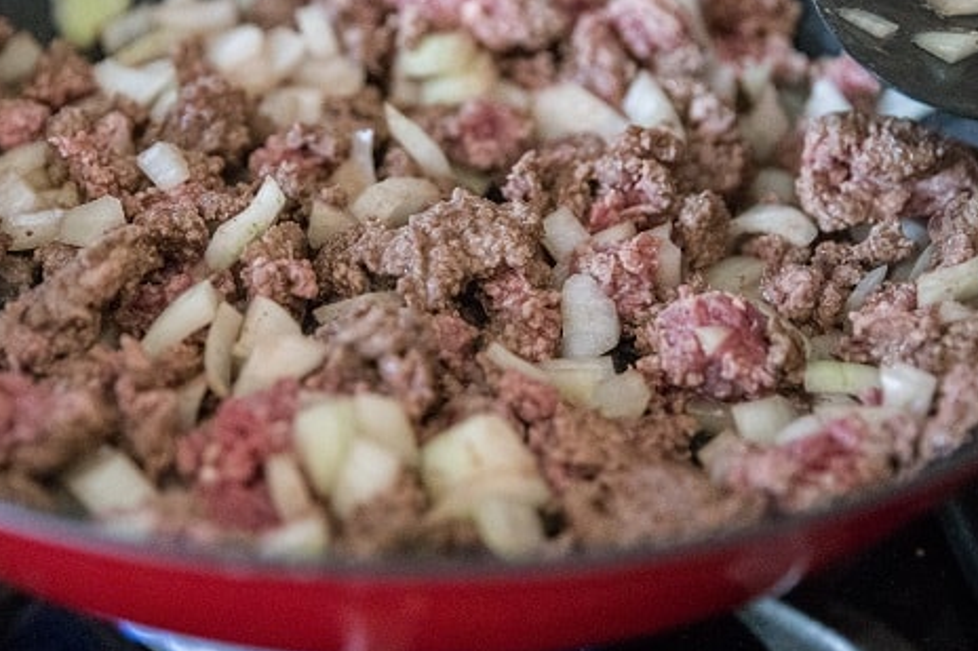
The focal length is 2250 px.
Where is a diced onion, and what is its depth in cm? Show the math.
Position in the image: (245, 226)
Endpoints: (209, 266), (279, 186)
Size in pixels = √((279 - 209)² + (266 - 186)²) = 106 px
True size ≈ 2.2 cm
Distance = focal length × true size / size in pixels = 2250 × 2.2 / 106 = 46.7 cm
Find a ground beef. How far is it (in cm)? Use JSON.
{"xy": [431, 266], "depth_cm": 45.0}
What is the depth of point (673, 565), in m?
0.361
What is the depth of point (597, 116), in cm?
51.3
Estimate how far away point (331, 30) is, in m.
0.533
